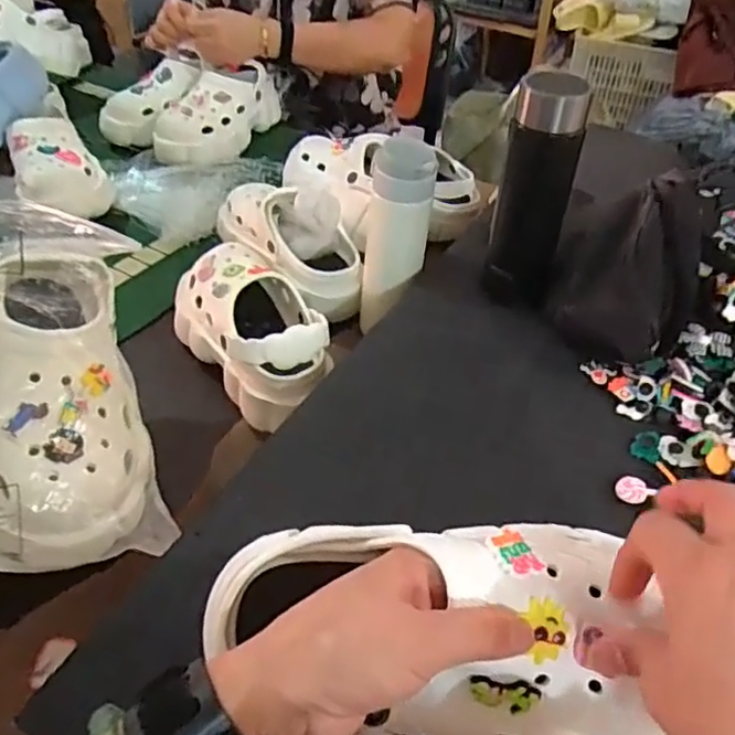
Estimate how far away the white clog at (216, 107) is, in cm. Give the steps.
Edge pixels: (158, 161), (262, 66)
Real size ≈ 23.1 cm
Size in the image = √((262 − 158)² + (161 − 66)²) = 141 px
Focal length ≈ 670 px
Distance = focal length × real size / size in the image = 670 × 23.1 / 141 = 109.8 cm
